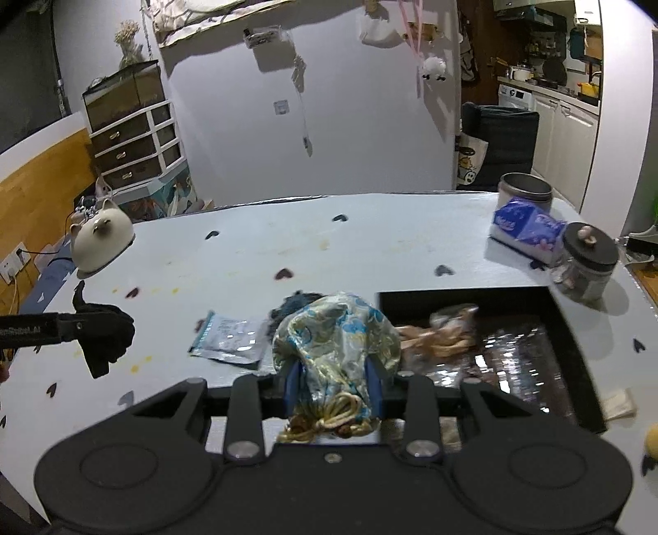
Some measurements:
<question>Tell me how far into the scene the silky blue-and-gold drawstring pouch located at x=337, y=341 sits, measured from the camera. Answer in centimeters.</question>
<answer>13.3 centimeters</answer>
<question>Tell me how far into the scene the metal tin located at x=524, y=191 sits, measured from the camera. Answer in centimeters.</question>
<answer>49.0 centimeters</answer>
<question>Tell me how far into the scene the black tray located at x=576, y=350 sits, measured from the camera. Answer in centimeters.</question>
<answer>22.0 centimeters</answer>
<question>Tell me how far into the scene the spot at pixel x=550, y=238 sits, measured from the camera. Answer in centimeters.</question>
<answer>37.8 centimeters</answer>
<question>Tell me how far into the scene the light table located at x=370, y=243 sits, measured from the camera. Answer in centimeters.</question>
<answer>49.4 centimeters</answer>
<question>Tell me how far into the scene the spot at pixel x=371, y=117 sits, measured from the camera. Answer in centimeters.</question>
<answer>103.8 centimeters</answer>
